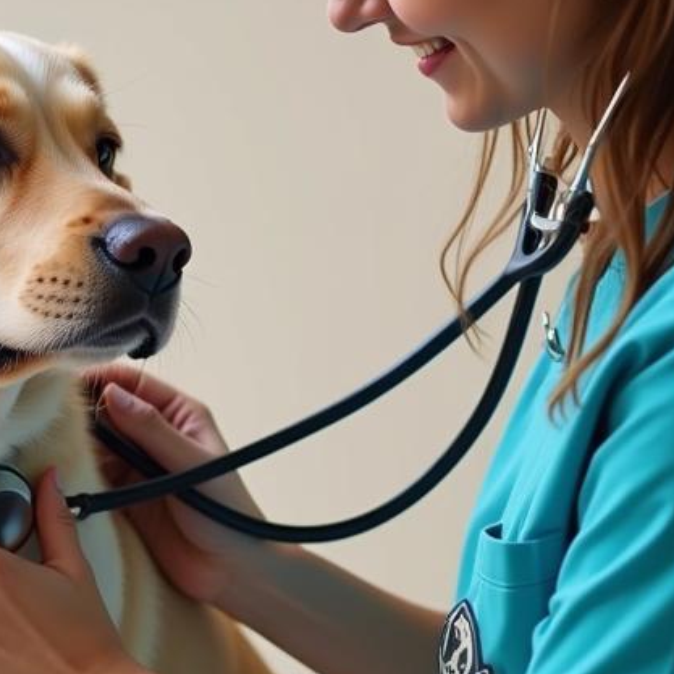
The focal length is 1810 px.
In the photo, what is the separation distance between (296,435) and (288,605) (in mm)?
214

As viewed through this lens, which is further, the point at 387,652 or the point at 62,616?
the point at 387,652

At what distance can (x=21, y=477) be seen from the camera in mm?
1267

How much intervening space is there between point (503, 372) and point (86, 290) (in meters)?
0.32

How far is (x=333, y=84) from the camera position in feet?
7.19

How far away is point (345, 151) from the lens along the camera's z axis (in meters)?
2.19

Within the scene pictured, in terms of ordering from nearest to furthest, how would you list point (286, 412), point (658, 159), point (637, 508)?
point (637, 508) < point (658, 159) < point (286, 412)

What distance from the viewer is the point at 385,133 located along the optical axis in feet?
7.15

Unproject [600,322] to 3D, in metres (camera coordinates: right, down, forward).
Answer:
(0.16, -0.01, 1.15)

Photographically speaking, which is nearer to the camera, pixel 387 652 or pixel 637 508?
pixel 637 508

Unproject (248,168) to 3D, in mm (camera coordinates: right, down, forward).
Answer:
(-109, -204, 2214)

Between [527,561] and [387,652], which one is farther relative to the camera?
[387,652]

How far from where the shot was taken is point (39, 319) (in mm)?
1214

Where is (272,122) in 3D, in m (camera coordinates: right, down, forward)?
(-0.08, -0.26, 2.21)

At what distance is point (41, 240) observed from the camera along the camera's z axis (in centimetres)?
124

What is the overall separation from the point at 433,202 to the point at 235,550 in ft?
2.60

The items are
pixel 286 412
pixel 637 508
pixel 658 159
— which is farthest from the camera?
pixel 286 412

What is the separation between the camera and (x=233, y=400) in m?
2.23

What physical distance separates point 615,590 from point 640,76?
30cm

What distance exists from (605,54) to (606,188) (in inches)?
2.9

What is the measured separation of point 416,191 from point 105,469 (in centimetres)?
83

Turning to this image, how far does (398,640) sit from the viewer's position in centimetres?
148

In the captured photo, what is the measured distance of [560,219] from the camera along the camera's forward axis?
3.73 feet
